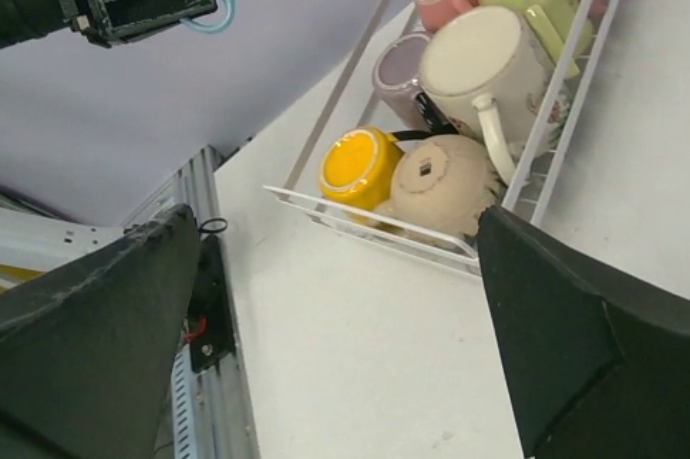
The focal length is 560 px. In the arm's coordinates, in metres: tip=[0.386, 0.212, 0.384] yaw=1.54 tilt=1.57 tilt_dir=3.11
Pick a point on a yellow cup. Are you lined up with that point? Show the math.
Yellow cup: pixel (362, 159)
Spot straight below the gripper: (651, 449)
Gap right in the picture ≈ -0.151 m
Gap up in the picture ≈ 0.243 m
Picture right, in the arm's axes = (cos(yaw), sin(yaw)) = (cos(1.54), sin(1.54)) = (0.031, 1.000)
Picture up, in the arm's axes = (-sin(yaw), cos(yaw)) = (-1.000, 0.031)
Move = gap right × picture right + gap up × picture up = -0.151 × (0.031, 1.000) + 0.243 × (-1.000, 0.031) = (-0.248, -0.143) m
Target = tip + move = (0.386, 0.212) + (-0.248, -0.143) = (0.138, 0.069) m
Distance to move = √((-0.248)² + (-0.143)²) = 0.286 m
Lined up (within 0.02 m)? 0.286 ≥ 0.02, so no
